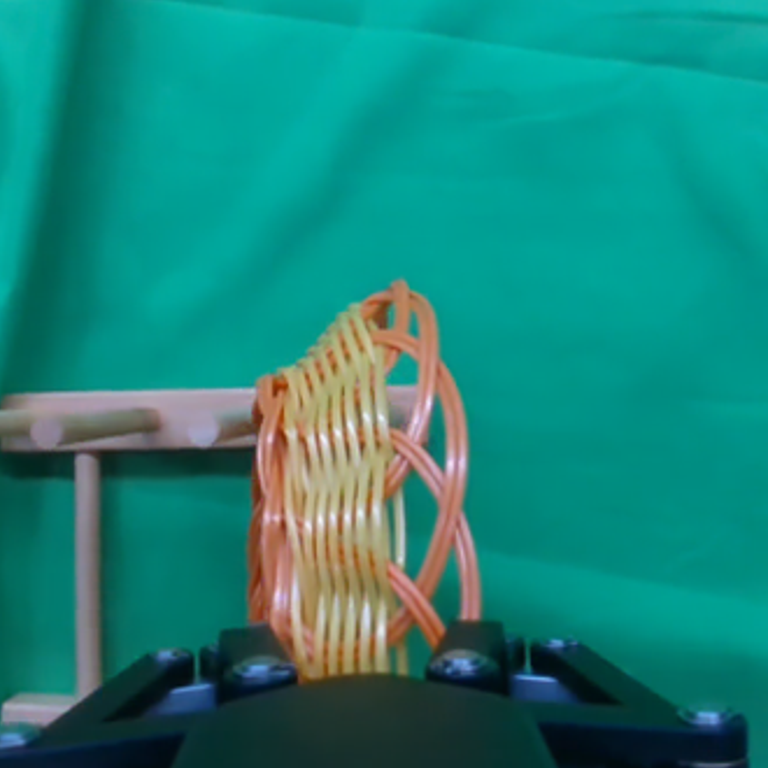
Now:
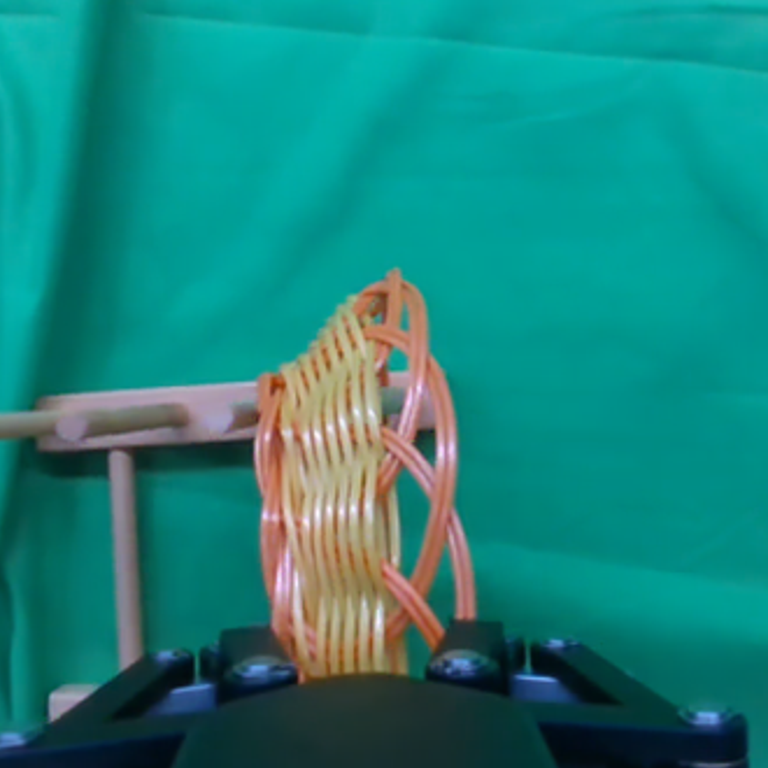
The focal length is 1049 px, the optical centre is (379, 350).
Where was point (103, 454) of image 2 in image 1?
[70, 457]
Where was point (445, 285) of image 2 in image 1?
[431, 285]
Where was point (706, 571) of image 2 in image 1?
[686, 581]
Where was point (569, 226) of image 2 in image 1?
[558, 230]
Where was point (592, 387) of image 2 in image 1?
[577, 393]
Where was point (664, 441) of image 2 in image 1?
[648, 449]
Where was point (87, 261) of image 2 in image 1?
[60, 249]
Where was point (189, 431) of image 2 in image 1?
[161, 437]
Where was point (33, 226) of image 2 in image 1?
[5, 211]
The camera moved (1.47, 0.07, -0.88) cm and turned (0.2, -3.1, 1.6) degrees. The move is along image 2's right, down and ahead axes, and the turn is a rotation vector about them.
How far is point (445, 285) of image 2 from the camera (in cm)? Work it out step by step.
Match in image 1: (431, 285)
Lens distortion: small
Corrected for the turn = (431, 285) rotated by (-0.2, 3.1, -1.6) degrees = (486, 286)
Disparity in x = 486 - 445 = 41 px
Pixels from centre = 486 - 379 = 107 px
Depth = (focal length * move right - pixels from centre * move ahead) / disparity = (1049 * 1.47 - 107 * (-0.88)) / 41 = (1542.03 - (-94.16)) / 41 = 1636.19 / 41 = 39.9 cm
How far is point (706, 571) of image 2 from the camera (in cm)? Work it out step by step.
Match in image 1: (686, 581)
Lens distortion: small
Corrected for the turn = (686, 581) rotated by (-0.2, 3.1, -1.6) degrees = (755, 579)
Disparity in x = 755 - 706 = 49 px
Pixels from centre = 755 - 379 = 376 px
Depth = (focal length * move right - pixels from centre * move ahead) / disparity = (1049 * 1.47 - 376 * (-0.88)) / 49 = (1542.03 - (-330.88)) / 49 = 1872.91 / 49 = 38.2 cm
